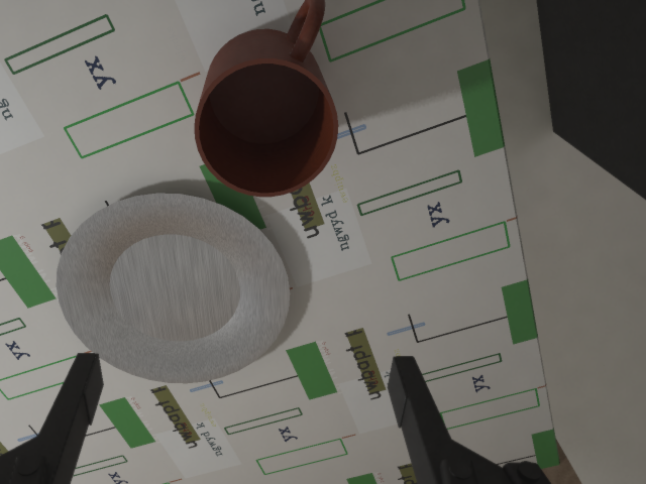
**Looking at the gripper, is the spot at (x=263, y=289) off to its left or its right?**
Right.

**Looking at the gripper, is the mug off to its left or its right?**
Right.

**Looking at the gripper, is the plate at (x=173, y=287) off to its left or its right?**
Left.

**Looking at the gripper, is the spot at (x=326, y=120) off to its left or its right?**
Right.

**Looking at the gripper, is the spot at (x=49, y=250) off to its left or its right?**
Left.

